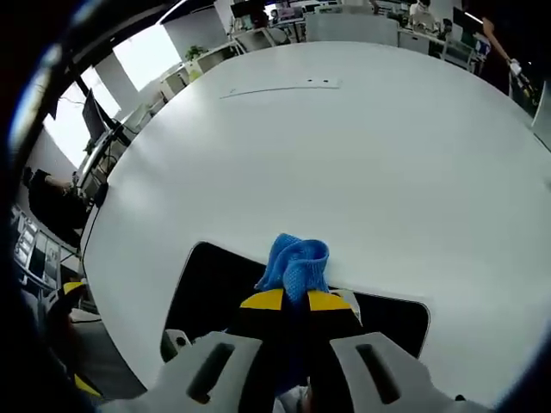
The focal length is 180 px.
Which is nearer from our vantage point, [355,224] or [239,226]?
[355,224]

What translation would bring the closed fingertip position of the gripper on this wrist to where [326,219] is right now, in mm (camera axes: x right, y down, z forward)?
(27, -46, 32)

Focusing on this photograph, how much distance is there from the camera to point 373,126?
20.6 centimetres

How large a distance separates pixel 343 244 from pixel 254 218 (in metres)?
0.089

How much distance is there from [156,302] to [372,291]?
0.763ft

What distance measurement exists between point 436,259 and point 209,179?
0.276 meters

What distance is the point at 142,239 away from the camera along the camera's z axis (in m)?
0.212

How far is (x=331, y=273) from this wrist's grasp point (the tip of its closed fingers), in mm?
28

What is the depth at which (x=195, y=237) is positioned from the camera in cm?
18.7

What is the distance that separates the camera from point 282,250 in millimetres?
119

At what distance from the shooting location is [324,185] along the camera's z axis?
0.179 m

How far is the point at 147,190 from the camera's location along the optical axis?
270 mm

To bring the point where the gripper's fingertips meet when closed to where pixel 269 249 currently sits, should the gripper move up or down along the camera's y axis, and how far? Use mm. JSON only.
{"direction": "up", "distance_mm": 20}

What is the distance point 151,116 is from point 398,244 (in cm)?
502.8

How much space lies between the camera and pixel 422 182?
0.495 feet

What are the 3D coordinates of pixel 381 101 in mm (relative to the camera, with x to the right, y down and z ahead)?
(165, -184, 235)

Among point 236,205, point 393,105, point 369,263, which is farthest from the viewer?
point 393,105

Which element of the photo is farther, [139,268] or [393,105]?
[393,105]

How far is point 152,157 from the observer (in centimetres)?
33.2

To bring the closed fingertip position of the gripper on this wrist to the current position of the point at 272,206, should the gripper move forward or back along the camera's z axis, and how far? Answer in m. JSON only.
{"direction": "forward", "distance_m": 0.054}

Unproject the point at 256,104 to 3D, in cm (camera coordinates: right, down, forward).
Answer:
(-5.3, -20.3, 30.7)

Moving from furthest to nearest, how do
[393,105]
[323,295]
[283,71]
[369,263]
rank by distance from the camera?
[283,71], [393,105], [369,263], [323,295]

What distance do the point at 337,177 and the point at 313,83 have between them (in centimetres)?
26.4

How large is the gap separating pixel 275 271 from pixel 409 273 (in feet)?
0.361

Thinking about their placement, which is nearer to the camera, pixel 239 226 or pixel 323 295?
pixel 323 295

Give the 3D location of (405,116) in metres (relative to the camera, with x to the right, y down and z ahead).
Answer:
(0.186, -0.142, 0.205)

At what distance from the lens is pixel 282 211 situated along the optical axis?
17.6cm
